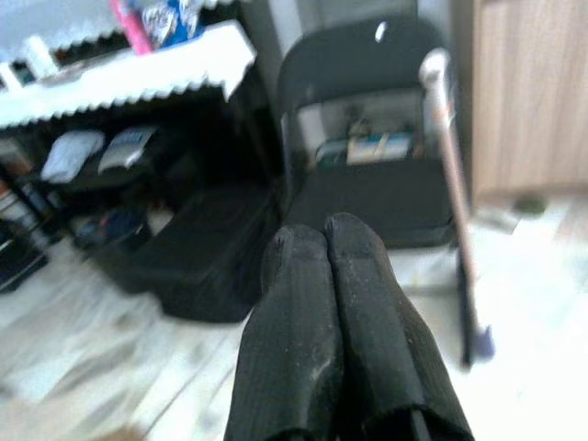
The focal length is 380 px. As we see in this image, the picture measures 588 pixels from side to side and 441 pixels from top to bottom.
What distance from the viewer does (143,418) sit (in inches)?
40.27

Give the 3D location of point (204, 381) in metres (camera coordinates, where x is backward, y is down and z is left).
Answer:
(-1.056, 0.456, 0.263)

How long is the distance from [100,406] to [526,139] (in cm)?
153.1

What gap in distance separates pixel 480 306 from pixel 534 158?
574 millimetres

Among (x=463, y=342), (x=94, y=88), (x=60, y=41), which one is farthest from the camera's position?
(x=60, y=41)

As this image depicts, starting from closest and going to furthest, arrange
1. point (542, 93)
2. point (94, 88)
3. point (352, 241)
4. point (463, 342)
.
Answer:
point (352, 241) → point (463, 342) → point (542, 93) → point (94, 88)

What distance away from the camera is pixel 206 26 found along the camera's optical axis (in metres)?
1.299

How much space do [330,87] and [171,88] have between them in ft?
1.838

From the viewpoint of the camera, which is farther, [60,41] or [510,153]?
[60,41]

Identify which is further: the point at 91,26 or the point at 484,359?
the point at 91,26

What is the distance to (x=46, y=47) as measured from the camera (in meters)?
1.423

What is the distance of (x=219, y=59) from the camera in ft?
3.674

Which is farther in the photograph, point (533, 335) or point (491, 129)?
point (491, 129)

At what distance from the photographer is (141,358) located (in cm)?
119.6

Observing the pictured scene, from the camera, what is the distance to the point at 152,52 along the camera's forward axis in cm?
121.3

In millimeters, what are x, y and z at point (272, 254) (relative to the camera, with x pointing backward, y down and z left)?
(-81, 7, 5)

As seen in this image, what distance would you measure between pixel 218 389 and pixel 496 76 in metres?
1.172

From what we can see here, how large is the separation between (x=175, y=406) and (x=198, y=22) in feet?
3.910

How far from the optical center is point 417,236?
739mm

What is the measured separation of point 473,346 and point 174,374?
83.5 centimetres

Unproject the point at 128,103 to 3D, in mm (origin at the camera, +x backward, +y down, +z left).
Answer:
(-1266, -399, 575)

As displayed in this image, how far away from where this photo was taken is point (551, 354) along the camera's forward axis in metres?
0.886

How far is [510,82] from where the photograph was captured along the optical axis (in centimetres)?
106.0
